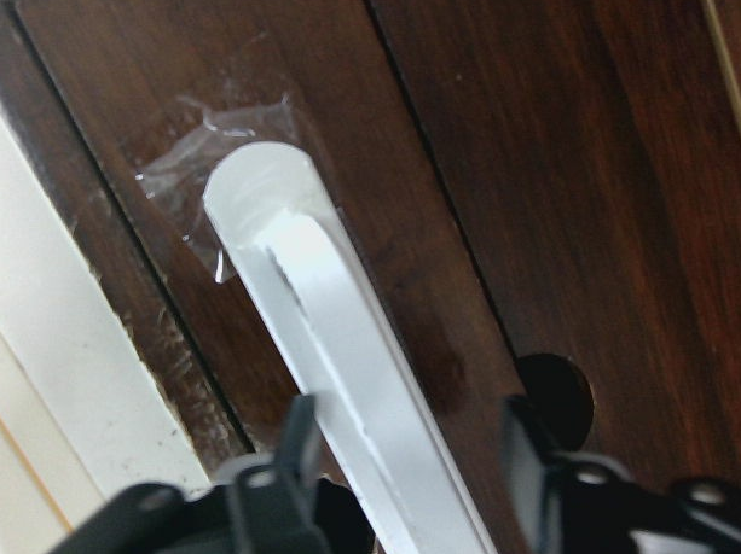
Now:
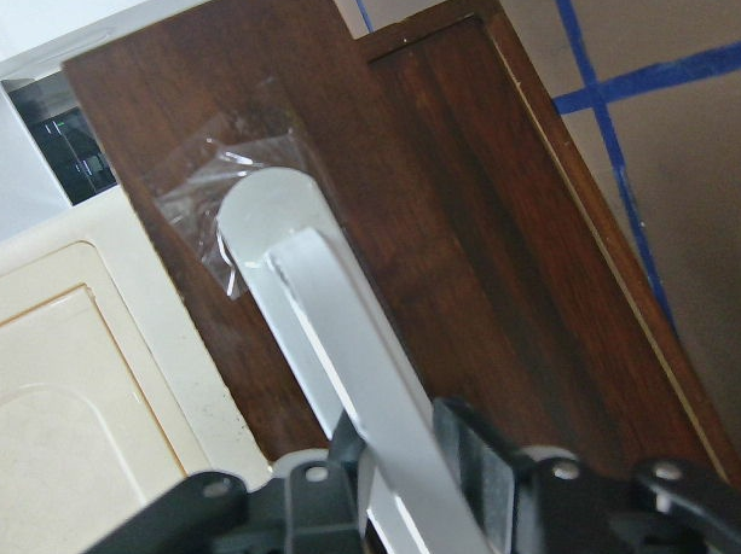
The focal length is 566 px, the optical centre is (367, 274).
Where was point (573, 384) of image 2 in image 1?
[699, 421]
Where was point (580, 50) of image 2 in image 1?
out of view
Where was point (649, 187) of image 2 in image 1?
out of view
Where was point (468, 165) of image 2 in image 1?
[593, 66]
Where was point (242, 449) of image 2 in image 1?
hidden
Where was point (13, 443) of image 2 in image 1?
out of view
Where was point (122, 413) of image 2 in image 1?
out of view
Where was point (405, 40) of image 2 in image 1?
out of view
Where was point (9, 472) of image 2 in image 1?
out of view
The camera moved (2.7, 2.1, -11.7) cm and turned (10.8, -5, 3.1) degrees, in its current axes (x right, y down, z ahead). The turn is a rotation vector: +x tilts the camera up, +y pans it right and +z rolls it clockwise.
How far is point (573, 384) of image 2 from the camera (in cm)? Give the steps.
In image 1: (699, 421)
Lens distortion: small
Corrected for the turn = (699, 421) rotated by (-10.8, 5, -3.1) degrees = (808, 533)
Disparity in x = 808 − 573 = 235 px
Pixels from centre = 808 − 367 = 441 px
Depth = (focal length × move right − pixels from centre × move ahead) / disparity = (566 × 2.7 − 441 × (-11.7)) / 235 = (1528.2 − (-5159.7)) / 235 = 6687.9 / 235 = 28.5 cm
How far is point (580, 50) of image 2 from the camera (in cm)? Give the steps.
In image 1: out of view, so can't triangulate
Depth by eye ≈ 25.4 cm
